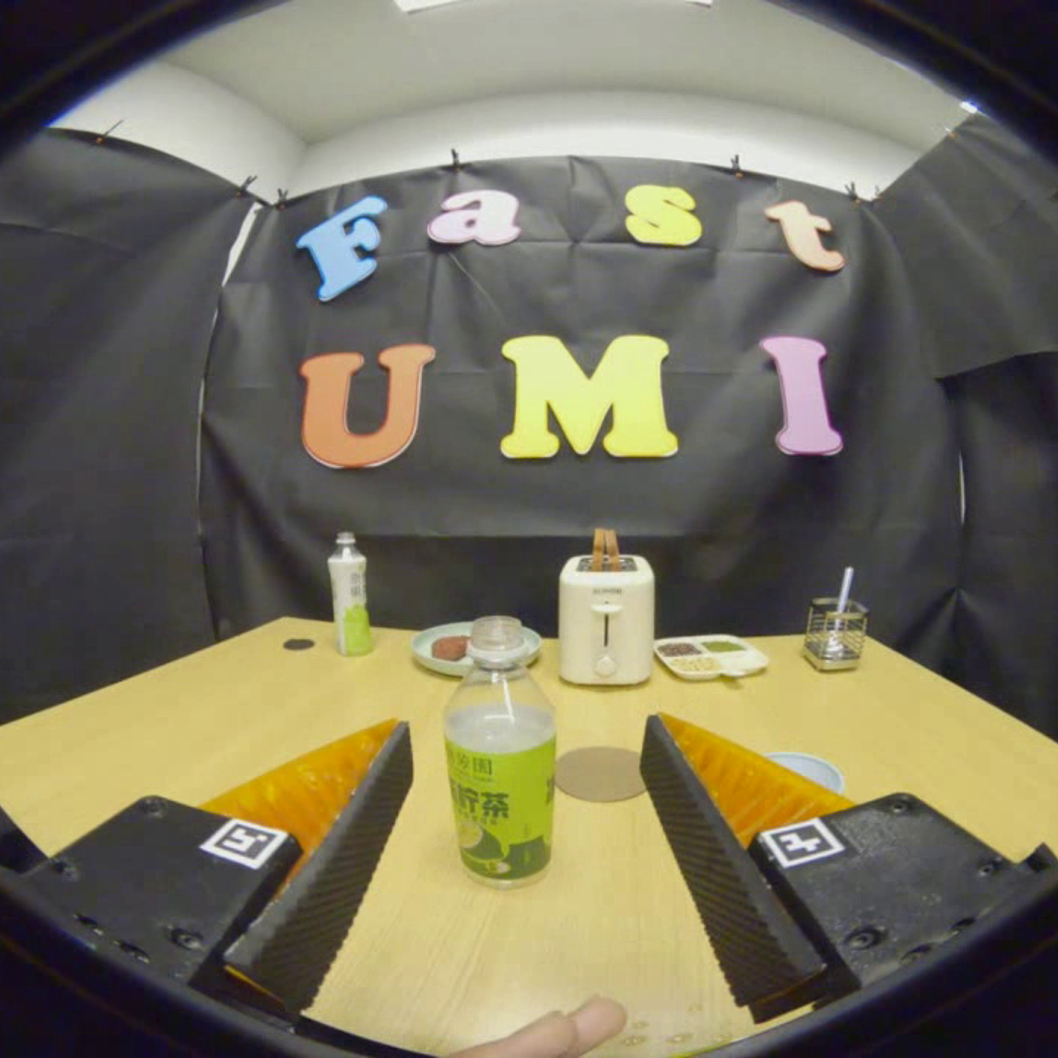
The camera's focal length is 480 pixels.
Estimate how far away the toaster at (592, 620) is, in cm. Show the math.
Real size ≈ 11.8 cm
Opposite edges: (559, 620), (653, 620)
Size in the image = 653 − 559 = 94 px
Distance from the camera = focal length × real size / size in the image = 480 × 11.8 / 94 = 60.3 cm
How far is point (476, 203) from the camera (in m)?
0.891
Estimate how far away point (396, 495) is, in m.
0.917
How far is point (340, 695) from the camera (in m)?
0.522
